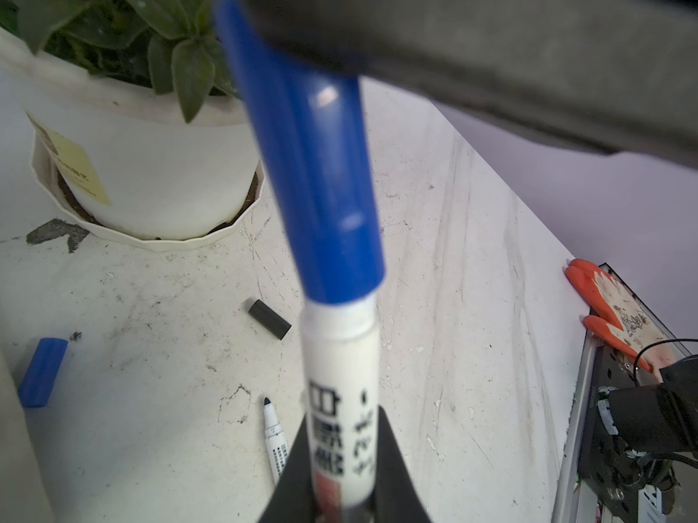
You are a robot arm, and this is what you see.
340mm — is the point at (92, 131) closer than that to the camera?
Yes.
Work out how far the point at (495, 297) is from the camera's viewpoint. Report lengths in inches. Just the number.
15.0
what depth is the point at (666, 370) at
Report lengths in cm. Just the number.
32.2
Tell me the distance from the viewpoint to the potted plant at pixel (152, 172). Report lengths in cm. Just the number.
16.0
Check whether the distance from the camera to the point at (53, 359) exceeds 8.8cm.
Yes.
